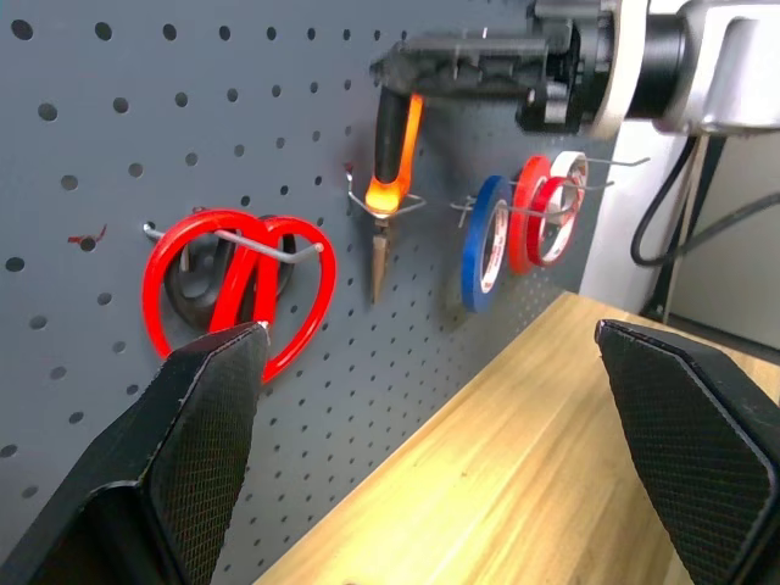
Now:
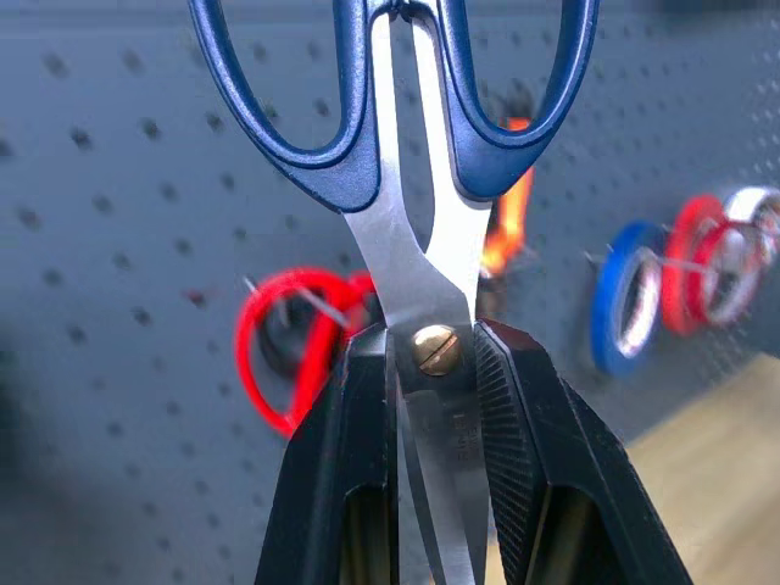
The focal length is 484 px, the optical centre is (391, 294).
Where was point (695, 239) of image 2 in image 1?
[533, 192]
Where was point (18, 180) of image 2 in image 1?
out of view
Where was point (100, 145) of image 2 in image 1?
out of view
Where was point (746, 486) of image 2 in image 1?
[564, 394]
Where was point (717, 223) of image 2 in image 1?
[546, 179]
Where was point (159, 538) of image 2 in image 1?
hidden
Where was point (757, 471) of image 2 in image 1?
[570, 381]
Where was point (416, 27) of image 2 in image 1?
moved
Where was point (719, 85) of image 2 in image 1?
hidden
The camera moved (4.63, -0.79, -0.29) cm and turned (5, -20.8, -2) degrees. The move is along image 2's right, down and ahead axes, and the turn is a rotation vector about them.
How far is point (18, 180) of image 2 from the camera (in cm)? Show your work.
In image 1: out of view, so can't triangulate
Depth ~ 18.7 cm
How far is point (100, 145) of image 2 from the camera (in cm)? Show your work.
In image 1: out of view, so can't triangulate
Depth ~ 19.5 cm
